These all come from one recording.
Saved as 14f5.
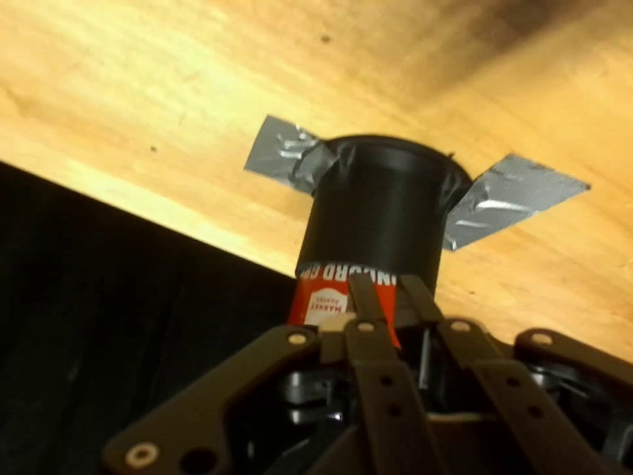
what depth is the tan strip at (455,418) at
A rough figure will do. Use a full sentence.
The distance between the lens and the tan strip at (455,418) is 0.10 m.
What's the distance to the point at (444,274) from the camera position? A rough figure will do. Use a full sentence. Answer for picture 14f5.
The depth at the point at (444,274) is 0.42 m.
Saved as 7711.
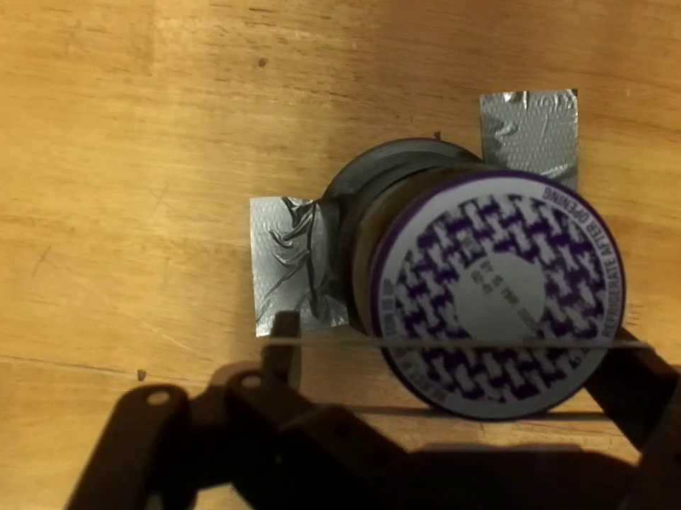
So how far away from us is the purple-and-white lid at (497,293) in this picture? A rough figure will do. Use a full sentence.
The depth at the purple-and-white lid at (497,293) is 0.13 m.
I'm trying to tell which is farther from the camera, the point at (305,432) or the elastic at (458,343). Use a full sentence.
Comparing how far the point at (305,432) and the elastic at (458,343) are from the camera, the farther is the elastic at (458,343).
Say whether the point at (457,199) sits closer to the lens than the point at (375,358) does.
yep
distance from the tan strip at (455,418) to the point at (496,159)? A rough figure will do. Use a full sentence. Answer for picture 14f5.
The distance of the tan strip at (455,418) from the point at (496,159) is about 0.18 m.
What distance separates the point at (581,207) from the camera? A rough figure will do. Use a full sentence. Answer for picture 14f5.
The depth at the point at (581,207) is 0.27 m.
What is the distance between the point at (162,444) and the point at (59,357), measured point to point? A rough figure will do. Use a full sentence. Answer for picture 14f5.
The 3D distance between the point at (162,444) and the point at (59,357) comes to 0.62 m.
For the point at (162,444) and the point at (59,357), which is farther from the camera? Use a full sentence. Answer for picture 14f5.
Out of the point at (162,444) and the point at (59,357), the one further from the camera is the point at (59,357).
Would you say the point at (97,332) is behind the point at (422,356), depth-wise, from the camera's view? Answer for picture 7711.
yep
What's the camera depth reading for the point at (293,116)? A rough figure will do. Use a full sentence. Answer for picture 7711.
The distance from the camera to the point at (293,116) comes out to 0.25 m.
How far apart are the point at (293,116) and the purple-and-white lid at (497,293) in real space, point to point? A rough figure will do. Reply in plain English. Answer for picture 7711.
Straight-line distance, the point at (293,116) to the purple-and-white lid at (497,293): 0.16 m.
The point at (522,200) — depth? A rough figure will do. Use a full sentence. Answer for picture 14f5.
From the look of it, the point at (522,200) is 0.28 m from the camera.
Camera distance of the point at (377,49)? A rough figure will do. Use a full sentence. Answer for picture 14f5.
The distance from the camera to the point at (377,49) is 0.20 m.
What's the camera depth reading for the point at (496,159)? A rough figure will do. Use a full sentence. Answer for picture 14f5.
Along the camera's viewing axis, the point at (496,159) is 0.25 m out.
